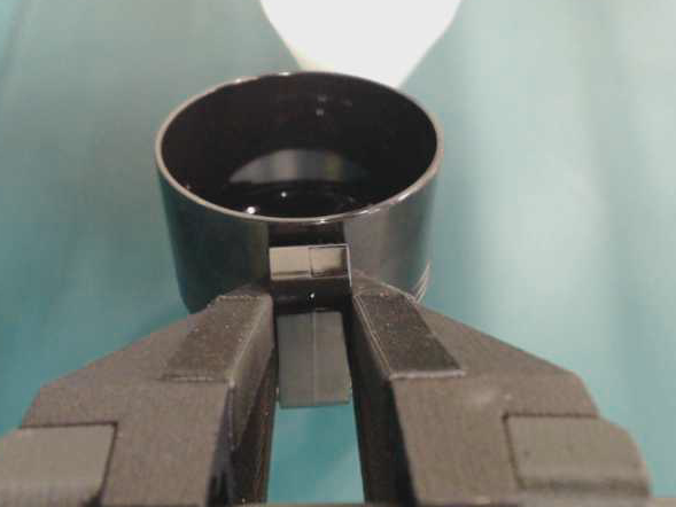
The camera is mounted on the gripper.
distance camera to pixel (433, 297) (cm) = 24
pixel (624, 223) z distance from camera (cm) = 25
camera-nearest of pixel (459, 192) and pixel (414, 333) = pixel (414, 333)
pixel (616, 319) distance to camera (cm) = 24
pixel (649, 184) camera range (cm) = 26
